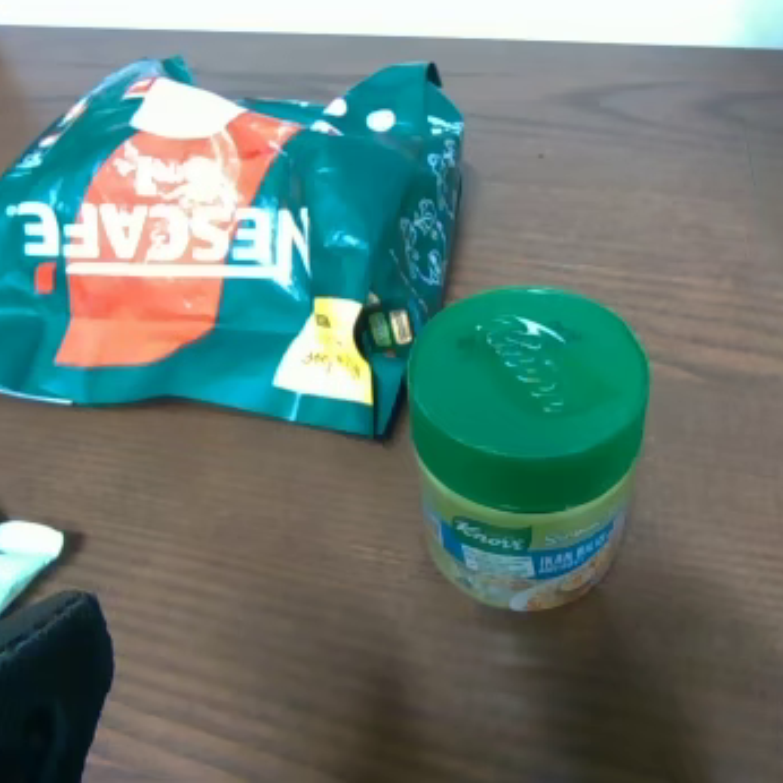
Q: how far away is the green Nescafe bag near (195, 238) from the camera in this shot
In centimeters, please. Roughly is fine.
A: The camera is 29 centimeters from the green Nescafe bag near (195, 238).
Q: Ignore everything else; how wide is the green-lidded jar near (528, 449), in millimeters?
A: It's about 60 millimeters across.
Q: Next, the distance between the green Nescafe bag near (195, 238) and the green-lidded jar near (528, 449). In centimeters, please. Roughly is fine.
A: That's roughly 18 centimeters.
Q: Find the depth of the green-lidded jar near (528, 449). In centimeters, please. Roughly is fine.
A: The depth is 18 centimeters.
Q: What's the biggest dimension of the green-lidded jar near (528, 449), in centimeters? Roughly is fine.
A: My estimate is 10 centimeters.
